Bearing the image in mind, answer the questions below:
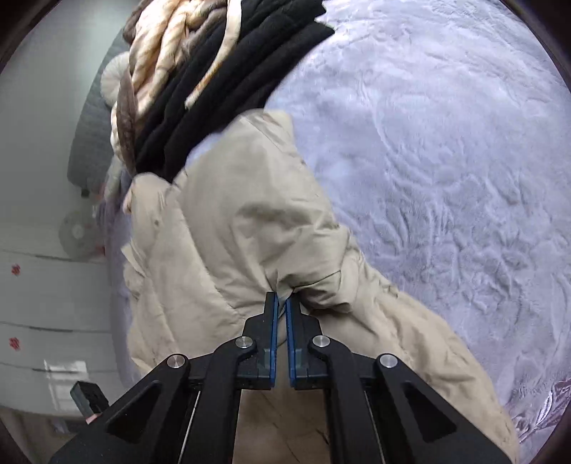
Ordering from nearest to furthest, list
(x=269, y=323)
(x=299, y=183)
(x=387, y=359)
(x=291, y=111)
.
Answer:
(x=387, y=359) < (x=269, y=323) < (x=299, y=183) < (x=291, y=111)

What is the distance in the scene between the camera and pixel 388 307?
93mm

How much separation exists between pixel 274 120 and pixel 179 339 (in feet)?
0.626

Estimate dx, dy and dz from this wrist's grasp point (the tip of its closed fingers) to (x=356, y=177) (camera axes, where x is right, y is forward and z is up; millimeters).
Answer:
(48, 1, 78)

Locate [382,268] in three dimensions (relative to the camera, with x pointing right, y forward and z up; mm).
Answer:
(58, 115, -15)

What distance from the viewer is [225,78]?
0.191m

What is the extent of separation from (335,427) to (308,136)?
17.8cm

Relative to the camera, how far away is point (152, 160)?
289 mm

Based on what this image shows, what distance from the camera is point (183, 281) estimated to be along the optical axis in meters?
0.158

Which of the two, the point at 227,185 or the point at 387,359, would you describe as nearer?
the point at 387,359

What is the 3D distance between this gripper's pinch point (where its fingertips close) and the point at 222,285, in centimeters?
3.9

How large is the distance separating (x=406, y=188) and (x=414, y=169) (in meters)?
0.013

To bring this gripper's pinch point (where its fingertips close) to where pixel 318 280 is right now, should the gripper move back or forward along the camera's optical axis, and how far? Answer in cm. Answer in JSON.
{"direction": "back", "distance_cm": 3.3}

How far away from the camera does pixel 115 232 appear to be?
2.819 feet

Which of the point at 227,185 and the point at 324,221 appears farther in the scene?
the point at 227,185

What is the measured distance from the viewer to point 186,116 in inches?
9.04

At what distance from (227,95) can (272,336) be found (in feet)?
0.825

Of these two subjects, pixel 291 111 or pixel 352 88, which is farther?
pixel 291 111

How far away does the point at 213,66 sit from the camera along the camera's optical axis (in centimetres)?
19.3

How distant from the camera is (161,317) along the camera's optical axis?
18.1 cm

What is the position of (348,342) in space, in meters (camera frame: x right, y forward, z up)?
(0.033, 0.095, -0.048)

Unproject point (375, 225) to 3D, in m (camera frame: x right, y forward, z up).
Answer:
(0.056, 0.120, 0.010)

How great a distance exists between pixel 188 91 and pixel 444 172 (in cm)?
29.5

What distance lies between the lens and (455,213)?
8.8cm

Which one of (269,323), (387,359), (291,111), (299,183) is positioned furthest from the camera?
(291,111)

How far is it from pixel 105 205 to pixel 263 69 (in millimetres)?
1318

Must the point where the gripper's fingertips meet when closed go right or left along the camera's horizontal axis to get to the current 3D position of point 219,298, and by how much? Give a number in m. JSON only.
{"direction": "left", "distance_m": 0.041}
